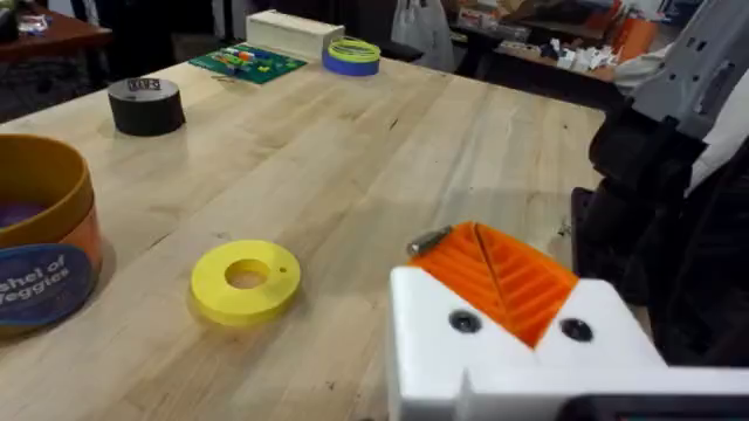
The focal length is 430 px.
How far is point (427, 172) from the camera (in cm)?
57.9
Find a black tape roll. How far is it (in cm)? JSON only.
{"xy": [144, 98], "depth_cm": 54.5}
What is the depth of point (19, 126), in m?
0.538
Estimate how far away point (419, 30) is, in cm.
163.4
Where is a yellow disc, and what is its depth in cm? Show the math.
Position in the image: (232, 305)
Edge pixels: (191, 283), (299, 283)
Size in the image = 299 − 191 = 108 px
Real size ≈ 8.7 cm
Depth = focal length × real size ÷ size in the image = 430 × 8.7 ÷ 108 = 34.6 cm
